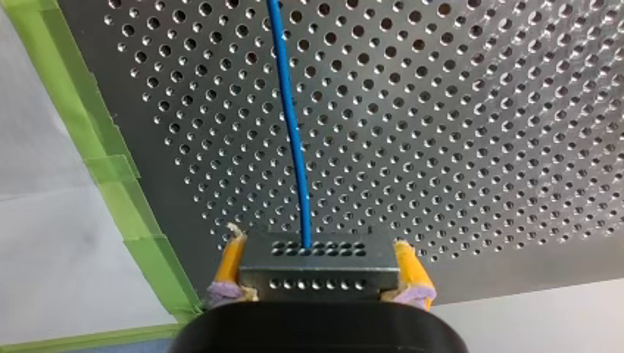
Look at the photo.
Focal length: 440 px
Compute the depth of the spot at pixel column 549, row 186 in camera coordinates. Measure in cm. Close to 38 centimetres.
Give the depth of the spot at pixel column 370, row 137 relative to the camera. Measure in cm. The depth is 36 centimetres.
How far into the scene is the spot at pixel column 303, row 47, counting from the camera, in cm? Depth: 33 centimetres.
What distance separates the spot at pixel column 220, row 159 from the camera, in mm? About 378 millimetres.
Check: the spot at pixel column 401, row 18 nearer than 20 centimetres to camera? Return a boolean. False
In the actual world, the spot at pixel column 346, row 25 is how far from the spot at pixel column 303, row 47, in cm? They're about 4 centimetres apart.
